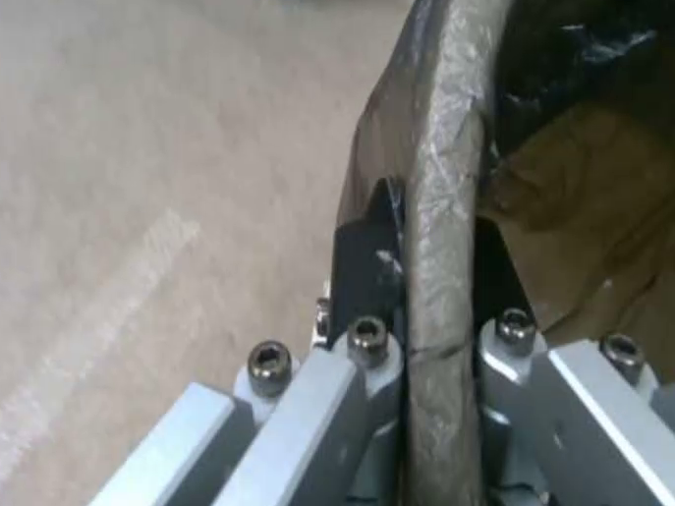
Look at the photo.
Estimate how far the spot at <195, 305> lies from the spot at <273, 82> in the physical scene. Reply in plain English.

approx 0.267 m

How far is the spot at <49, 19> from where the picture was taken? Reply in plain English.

Looks like 0.673 m.

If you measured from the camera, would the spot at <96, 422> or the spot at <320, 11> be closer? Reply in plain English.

Looks like the spot at <96, 422>.

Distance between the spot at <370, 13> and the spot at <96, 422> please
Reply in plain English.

~0.543 m

